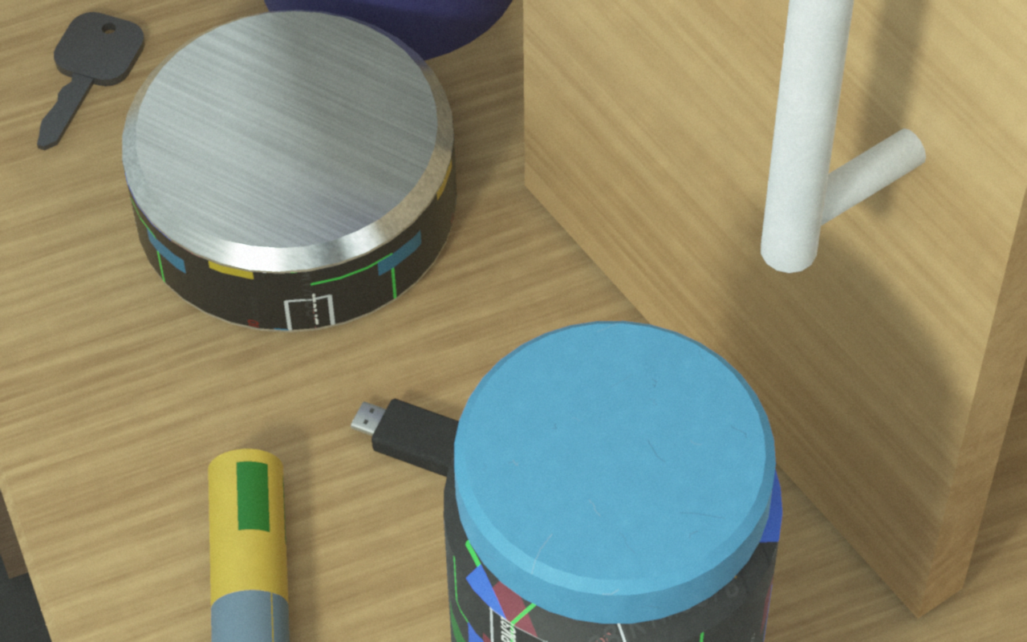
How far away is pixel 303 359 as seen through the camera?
0.672 meters

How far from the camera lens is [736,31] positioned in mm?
552

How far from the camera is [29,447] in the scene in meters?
0.658

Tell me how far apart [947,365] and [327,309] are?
0.182 metres

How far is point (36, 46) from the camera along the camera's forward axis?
0.732m

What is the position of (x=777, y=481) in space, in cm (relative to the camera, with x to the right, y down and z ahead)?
(5.1, 3.1, 50.8)

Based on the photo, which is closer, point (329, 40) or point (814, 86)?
point (814, 86)

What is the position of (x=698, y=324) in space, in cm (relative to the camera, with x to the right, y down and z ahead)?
(4.6, 0.1, 64.8)

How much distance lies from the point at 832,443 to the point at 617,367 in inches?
5.12

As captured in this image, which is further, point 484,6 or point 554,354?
point 484,6

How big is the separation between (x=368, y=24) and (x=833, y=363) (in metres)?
0.172

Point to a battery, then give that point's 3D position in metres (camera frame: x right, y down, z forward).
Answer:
(248, 548), at (-0.063, 0.054, 0.620)

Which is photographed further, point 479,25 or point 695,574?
point 479,25

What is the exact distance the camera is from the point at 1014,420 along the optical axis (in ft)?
2.166

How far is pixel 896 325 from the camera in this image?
55.8 cm

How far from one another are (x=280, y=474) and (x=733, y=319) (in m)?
0.116

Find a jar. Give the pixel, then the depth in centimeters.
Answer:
(611, 494), 48.4 centimeters

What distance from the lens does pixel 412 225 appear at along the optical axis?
65.9 centimetres

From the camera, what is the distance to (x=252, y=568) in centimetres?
61.7
